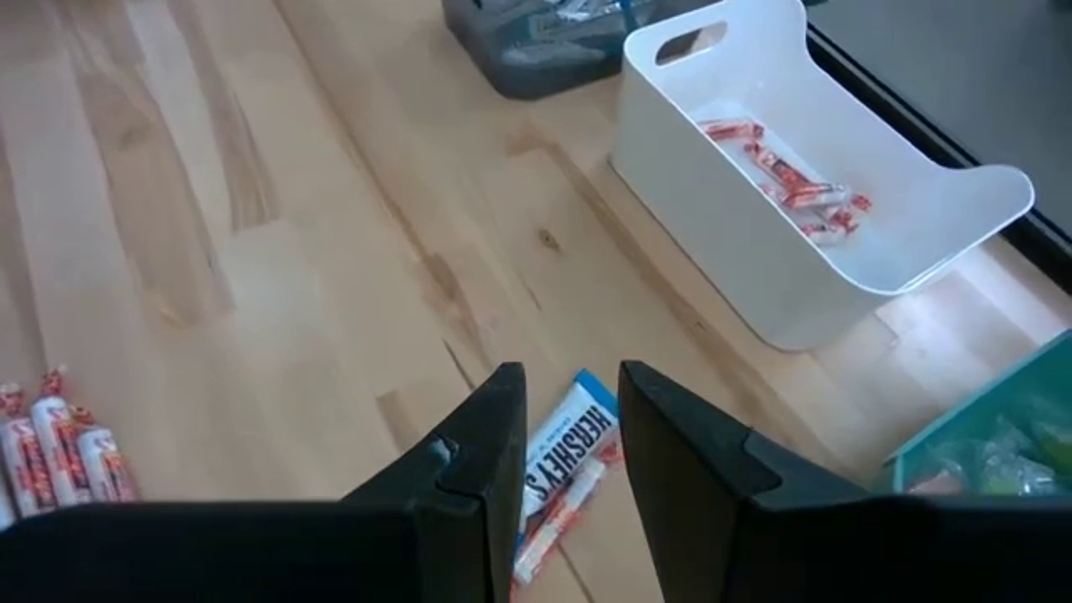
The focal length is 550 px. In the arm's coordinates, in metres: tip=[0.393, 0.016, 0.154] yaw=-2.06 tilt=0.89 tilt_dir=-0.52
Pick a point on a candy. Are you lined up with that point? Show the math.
Candy: pixel (51, 412)
Going straight down, the gripper lands at: (543, 516)
Gap right in the image ≈ -0.222 m
Gap up in the image ≈ 0.040 m
Image right, in the arm's axes = (cos(yaw), sin(yaw)) = (cos(-2.06), sin(-2.06)) = (-0.470, -0.883)
Image up, in the arm's axes = (-sin(yaw), cos(yaw)) = (0.883, -0.470)
Move = gap right * image right + gap up * image up = -0.222 * (-0.470, -0.883) + 0.040 * (0.883, -0.470) = (0.140, 0.177) m
Target = tip + move = (0.393, 0.016) + (0.140, 0.177) = (0.533, 0.193) m
Length of the move = sqrt(0.140^2 + 0.177^2) = 0.226 m
Lined up (within 0.02 m)? 0.226 >= 0.02, so no
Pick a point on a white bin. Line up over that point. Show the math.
White bin: pixel (801, 290)
Going straight down, the gripper lands at: (543, 516)
Gap right in the image ≈ 0.121 m
Gap up in the image ≈ 0.094 m
Image right, in the arm's axes = (cos(yaw), sin(yaw)) = (cos(-2.06), sin(-2.06)) = (-0.470, -0.883)
Image up, in the arm's axes = (-sin(yaw), cos(yaw)) = (0.883, -0.470)
Move = gap right * image right + gap up * image up = 0.121 * (-0.470, -0.883) + 0.094 * (0.883, -0.470) = (0.026, -0.151) m
Target = tip + move = (0.393, 0.016) + (0.026, -0.151) = (0.419, -0.135) m
Length of the move = sqrt(0.026^2 + (-0.151)^2) = 0.153 m
Already lined up (within 0.02 m)? 0.153 >= 0.02, so no
